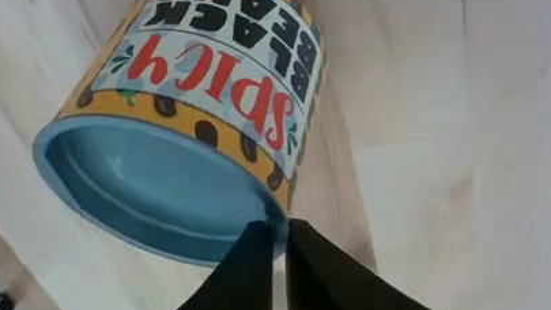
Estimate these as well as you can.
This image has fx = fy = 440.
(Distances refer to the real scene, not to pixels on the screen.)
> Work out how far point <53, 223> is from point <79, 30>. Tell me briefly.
About 4.0 inches.
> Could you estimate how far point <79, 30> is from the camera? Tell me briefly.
Somewhere near 6.1 inches.
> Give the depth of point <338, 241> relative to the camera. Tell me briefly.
The camera is 8.0 inches from point <338, 241>.
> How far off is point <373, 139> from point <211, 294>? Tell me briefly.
Straight line: 4.7 inches.
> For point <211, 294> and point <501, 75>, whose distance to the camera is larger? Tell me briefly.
That's point <501, 75>.
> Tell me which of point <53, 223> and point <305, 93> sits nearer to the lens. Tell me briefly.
Point <305, 93>, it seems.
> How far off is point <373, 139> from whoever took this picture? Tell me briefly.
It's about 6.9 inches away.
